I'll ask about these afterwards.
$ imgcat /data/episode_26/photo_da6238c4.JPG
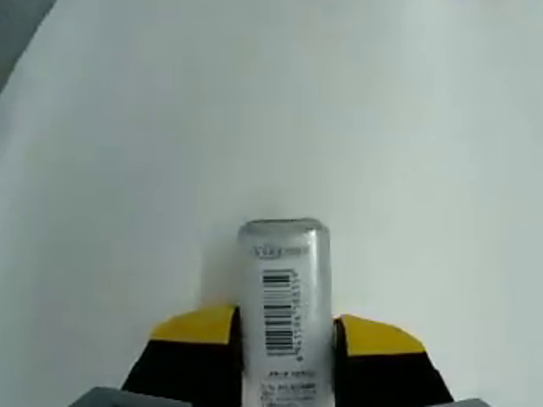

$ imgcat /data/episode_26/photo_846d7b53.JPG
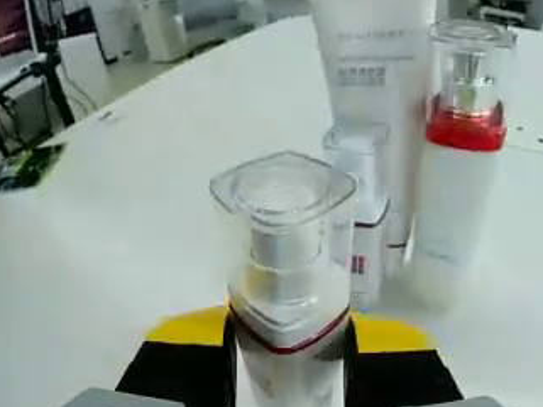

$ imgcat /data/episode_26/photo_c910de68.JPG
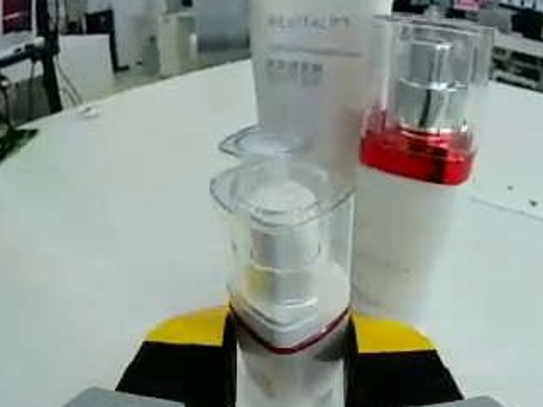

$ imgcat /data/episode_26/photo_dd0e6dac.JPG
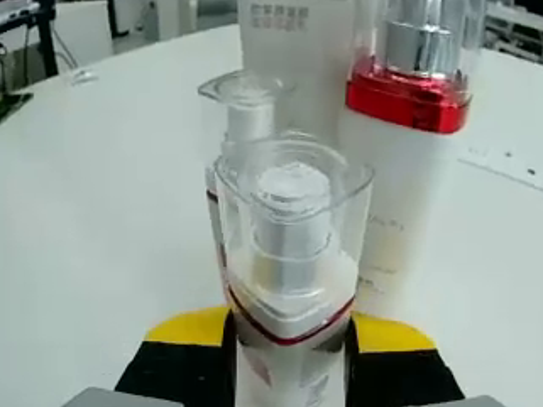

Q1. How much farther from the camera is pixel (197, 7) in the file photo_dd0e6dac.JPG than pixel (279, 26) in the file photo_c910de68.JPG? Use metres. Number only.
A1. 2.206

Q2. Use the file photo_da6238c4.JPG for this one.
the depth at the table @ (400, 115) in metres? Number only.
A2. 0.169

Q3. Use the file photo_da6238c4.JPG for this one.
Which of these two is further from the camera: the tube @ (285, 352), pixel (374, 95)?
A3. pixel (374, 95)

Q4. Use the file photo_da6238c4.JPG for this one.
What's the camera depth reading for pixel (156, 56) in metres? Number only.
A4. 0.174

